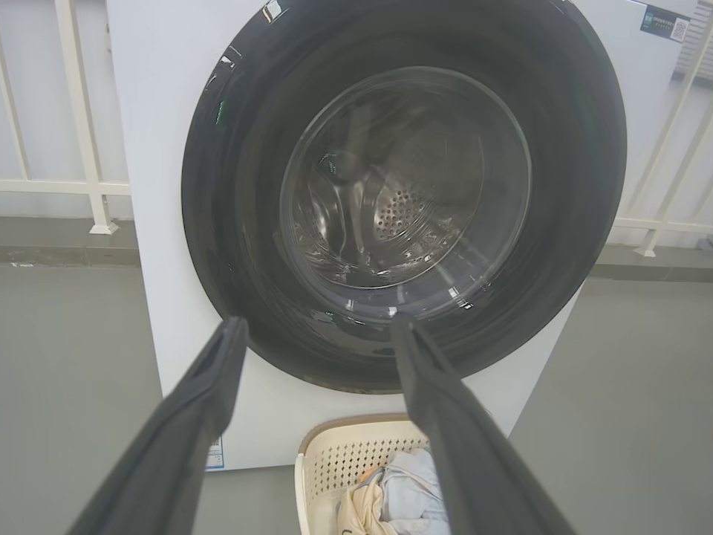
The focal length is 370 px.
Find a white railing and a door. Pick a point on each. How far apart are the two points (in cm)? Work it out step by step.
White railing: at (4, 182), depth ≈ 101.4 cm
Door: at (226, 186), depth ≈ 34.8 cm
Difference in the image plane ≈ 82.4 cm
Depth difference = 101.4 - 34.8 = 66.6 cm
Straight-line distance = sqrt(difference in the image plane^2 + depth difference^2) = sqrt(82.4^2 + 66.6^2) = 105.9 cm
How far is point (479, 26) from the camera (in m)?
0.31
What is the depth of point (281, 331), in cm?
43.4
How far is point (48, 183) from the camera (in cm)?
104.6
